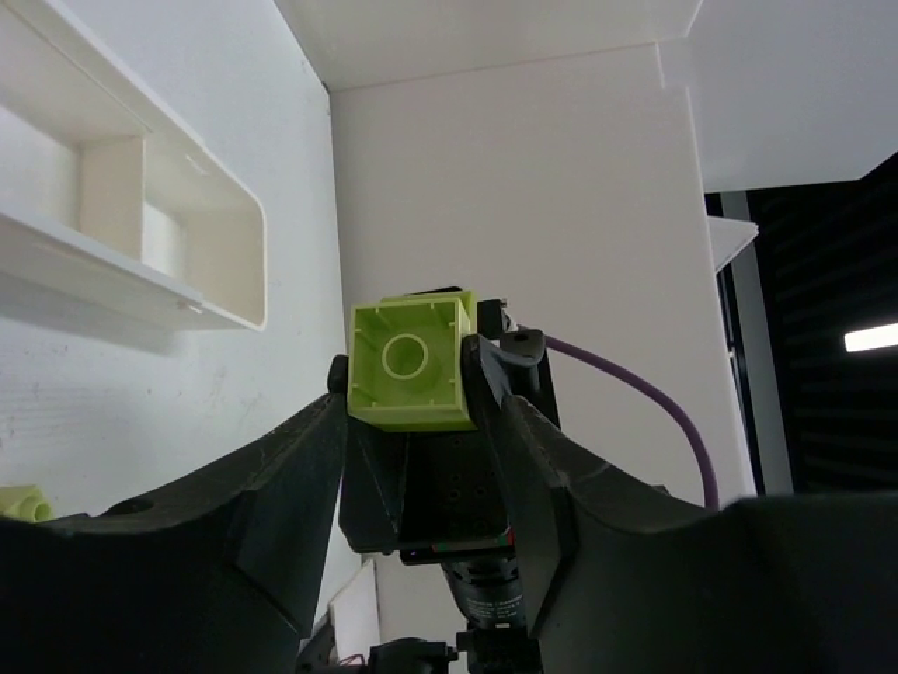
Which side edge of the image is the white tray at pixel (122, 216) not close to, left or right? right
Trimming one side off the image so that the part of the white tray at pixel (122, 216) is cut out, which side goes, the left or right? left
